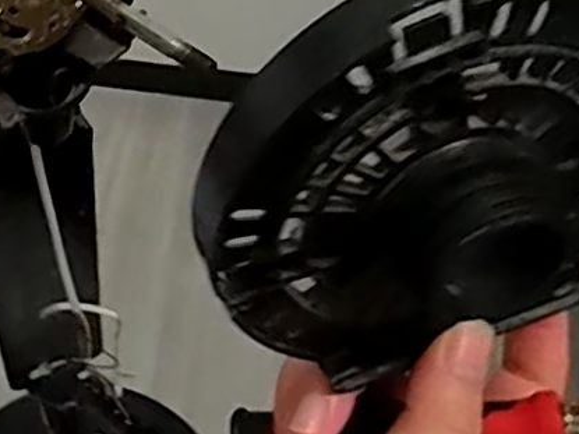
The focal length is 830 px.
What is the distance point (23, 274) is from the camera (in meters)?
0.656

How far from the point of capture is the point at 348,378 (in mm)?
254

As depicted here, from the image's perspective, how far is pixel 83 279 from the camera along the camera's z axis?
637 mm

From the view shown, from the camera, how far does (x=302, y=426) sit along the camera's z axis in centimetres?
25.2

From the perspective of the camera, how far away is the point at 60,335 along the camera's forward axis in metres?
0.669

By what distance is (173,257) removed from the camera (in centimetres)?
141.8

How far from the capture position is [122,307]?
1.414 metres

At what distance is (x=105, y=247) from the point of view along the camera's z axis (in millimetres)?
1410

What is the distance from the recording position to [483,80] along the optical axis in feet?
0.610
